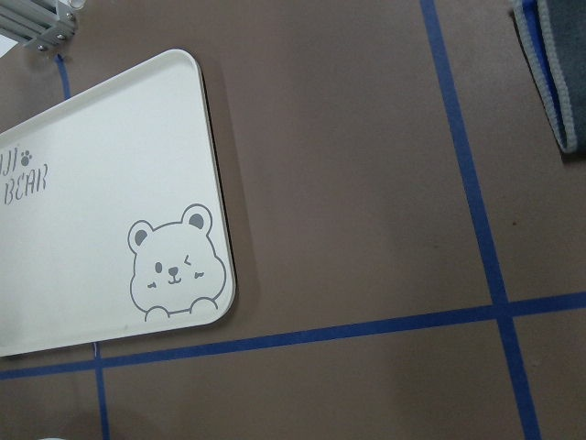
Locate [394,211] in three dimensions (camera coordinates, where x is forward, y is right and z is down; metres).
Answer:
(0.328, 0.077, -0.006)

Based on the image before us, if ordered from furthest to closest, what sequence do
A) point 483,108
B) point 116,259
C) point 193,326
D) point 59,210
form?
1. point 59,210
2. point 116,259
3. point 193,326
4. point 483,108

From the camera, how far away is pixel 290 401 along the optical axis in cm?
35.3

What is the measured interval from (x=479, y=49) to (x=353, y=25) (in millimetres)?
103

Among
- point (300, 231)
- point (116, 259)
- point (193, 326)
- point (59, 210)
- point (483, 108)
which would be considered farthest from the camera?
point (59, 210)

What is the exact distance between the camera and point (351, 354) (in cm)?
33.5

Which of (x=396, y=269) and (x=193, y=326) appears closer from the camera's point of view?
(x=396, y=269)

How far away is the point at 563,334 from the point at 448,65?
20.5cm

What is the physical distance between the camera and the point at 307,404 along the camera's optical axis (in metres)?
0.35

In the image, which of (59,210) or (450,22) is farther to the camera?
(59,210)

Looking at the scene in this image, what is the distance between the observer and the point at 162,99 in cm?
43.1

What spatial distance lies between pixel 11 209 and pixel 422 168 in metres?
0.49

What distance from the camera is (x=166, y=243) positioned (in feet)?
1.37

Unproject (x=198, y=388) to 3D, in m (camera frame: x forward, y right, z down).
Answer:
(0.392, -0.089, 0.157)

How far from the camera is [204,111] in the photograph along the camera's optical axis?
39.7 centimetres

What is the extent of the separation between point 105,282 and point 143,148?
5.78 inches

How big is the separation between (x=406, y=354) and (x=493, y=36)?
24.2 centimetres

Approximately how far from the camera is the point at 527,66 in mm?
296

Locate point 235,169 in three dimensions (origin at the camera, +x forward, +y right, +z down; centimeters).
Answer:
(39.1, -5.4, -4.6)

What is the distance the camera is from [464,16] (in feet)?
1.03

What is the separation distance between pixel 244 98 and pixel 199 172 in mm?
82

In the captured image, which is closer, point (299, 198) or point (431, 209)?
point (431, 209)

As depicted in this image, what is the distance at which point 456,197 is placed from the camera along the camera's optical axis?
0.31 m
